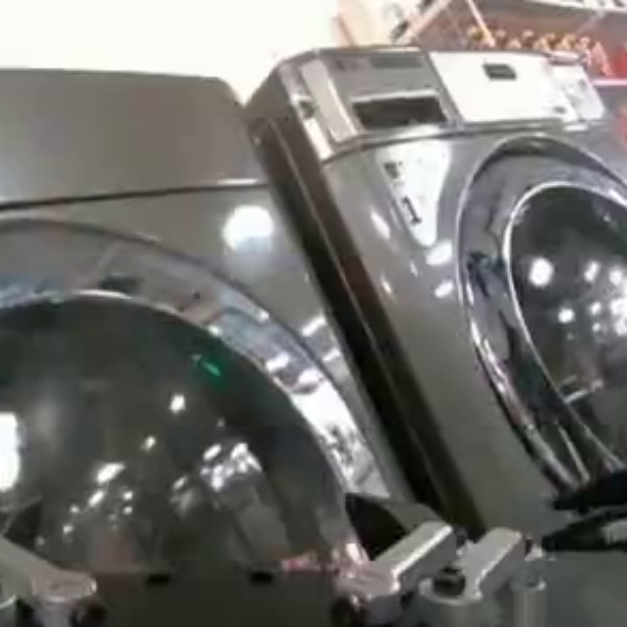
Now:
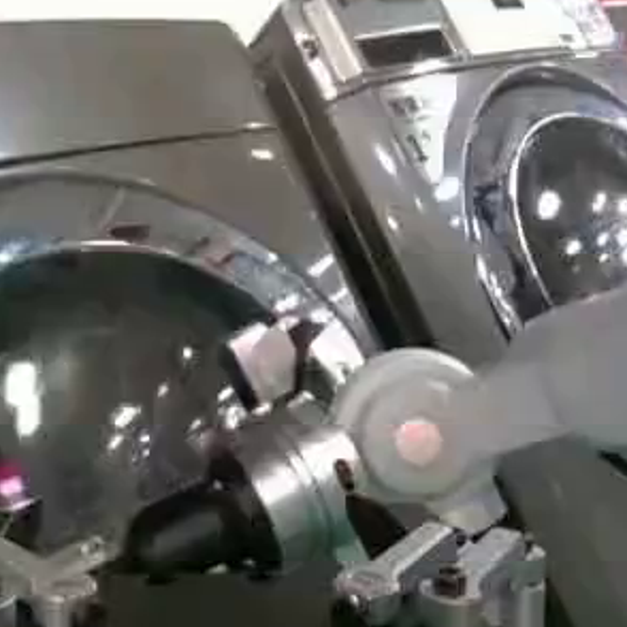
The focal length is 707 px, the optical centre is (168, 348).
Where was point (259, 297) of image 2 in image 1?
[249, 355]
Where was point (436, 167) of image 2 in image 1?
[429, 230]
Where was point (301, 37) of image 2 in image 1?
[297, 98]
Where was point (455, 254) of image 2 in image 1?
[448, 318]
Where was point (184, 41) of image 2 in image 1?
[181, 97]
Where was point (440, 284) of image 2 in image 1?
[434, 350]
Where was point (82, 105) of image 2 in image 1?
[75, 154]
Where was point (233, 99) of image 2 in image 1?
[226, 154]
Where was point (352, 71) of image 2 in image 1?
[347, 133]
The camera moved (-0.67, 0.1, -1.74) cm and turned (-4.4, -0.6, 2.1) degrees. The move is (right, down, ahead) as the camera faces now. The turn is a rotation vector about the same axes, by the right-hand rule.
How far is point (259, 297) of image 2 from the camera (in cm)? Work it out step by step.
Same point in image 1: (249, 355)
Lens distortion: small
Corrected for the turn = (249, 355) rotated by (4.4, 0.6, -2.1) degrees = (256, 297)
Shift in x = 256 - 259 = -3 px, too small to triangulate
Estimated depth: about 61.2 cm
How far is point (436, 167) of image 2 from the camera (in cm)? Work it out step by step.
Same point in image 1: (429, 230)
Lens distortion: small
Corrected for the turn = (429, 230) rotated by (4.4, 0.6, -2.1) degrees = (436, 163)
Shift in y = 163 - 167 = -4 px, too small to triangulate
Estimated depth: about 82.5 cm
